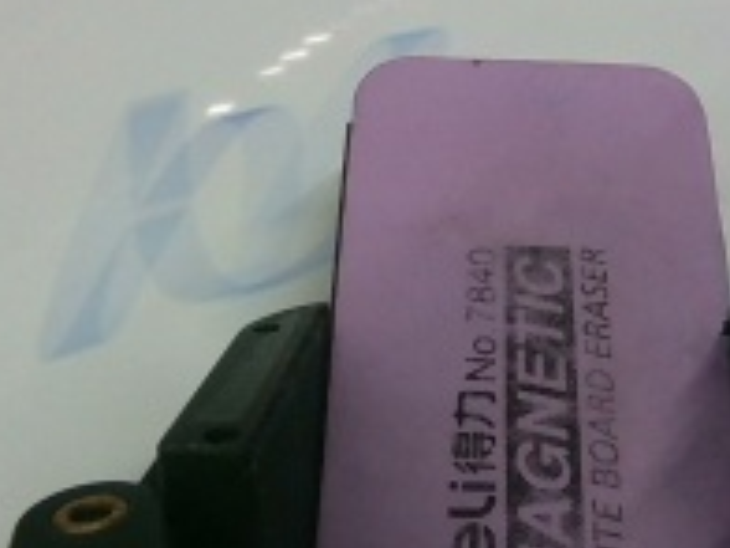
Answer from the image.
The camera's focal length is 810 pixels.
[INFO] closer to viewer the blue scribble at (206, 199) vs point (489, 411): Point (489, 411)
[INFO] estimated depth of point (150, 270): 0.148 meters
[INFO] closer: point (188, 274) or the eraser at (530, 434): The eraser at (530, 434)
